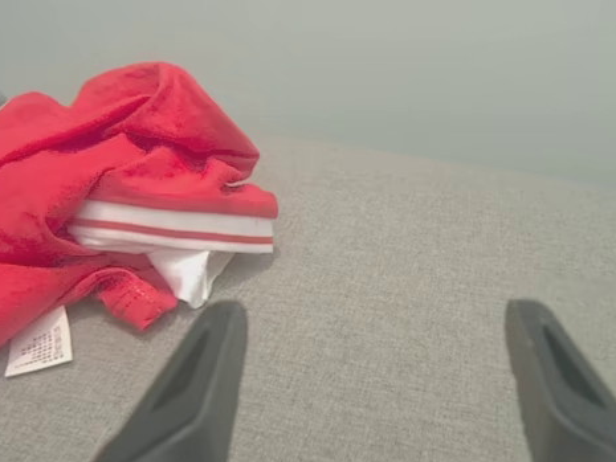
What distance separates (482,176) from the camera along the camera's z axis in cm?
44.1

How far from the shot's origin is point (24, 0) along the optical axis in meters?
0.828

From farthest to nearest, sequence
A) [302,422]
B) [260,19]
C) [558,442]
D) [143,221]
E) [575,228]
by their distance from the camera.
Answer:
[260,19] > [575,228] > [143,221] > [302,422] > [558,442]

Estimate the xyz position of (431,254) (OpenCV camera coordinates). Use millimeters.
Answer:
(65, 13, 341)

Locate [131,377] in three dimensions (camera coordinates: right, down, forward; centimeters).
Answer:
(-6.8, 5.8, 26.6)

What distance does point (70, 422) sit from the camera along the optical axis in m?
0.249

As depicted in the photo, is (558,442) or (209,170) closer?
(558,442)

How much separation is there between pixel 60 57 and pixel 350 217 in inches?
24.26

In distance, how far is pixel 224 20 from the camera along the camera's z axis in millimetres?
761

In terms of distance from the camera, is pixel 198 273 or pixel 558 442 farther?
pixel 198 273

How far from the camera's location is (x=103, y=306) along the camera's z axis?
0.995 ft

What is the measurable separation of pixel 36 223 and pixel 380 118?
21.26 inches

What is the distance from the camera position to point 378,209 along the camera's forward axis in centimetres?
38.8

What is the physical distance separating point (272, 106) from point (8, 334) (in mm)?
564

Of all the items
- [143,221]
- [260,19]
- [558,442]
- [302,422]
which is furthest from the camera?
[260,19]

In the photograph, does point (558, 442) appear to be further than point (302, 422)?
No

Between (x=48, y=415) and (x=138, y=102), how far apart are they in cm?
14.4

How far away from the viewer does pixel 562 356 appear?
87 mm

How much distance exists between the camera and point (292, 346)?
0.279 m

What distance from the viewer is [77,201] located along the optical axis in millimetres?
280

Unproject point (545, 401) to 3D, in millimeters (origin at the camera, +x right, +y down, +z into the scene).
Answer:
(30, 22, 81)

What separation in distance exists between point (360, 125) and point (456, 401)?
0.558 meters

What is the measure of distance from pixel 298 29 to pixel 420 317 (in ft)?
1.717
